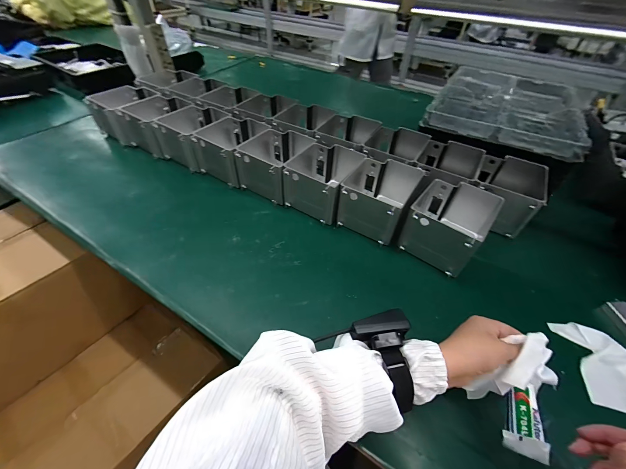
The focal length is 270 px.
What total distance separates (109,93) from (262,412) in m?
0.941

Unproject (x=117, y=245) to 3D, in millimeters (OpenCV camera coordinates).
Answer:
(-392, 21, 535)

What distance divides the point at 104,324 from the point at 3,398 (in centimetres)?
25.0

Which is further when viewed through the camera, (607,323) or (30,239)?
(30,239)

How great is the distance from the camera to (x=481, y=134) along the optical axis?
0.653 meters

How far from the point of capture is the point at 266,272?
508 millimetres

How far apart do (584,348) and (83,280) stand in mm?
1080

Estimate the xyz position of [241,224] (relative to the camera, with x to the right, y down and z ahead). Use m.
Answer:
(-0.158, -0.022, 0.589)

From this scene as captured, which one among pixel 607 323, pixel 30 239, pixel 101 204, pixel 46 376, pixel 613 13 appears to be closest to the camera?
pixel 613 13

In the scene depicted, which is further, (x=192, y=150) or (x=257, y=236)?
(x=192, y=150)

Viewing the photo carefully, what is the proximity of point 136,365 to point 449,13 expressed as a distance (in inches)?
41.68

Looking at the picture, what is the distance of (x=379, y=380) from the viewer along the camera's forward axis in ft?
0.896

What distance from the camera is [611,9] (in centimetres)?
32.0

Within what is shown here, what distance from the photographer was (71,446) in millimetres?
640

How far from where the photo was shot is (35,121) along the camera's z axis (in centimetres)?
97.0

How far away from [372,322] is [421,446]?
0.565 feet

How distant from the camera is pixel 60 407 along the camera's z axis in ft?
2.281

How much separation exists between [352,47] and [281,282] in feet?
6.121

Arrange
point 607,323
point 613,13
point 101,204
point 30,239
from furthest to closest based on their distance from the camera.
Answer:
point 30,239 > point 101,204 > point 607,323 > point 613,13

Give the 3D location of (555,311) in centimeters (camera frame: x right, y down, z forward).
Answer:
(41.6, 13.1, 45.7)

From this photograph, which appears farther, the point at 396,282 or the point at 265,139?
the point at 265,139

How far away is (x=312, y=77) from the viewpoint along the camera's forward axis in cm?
186.9

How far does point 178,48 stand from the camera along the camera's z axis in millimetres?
1114
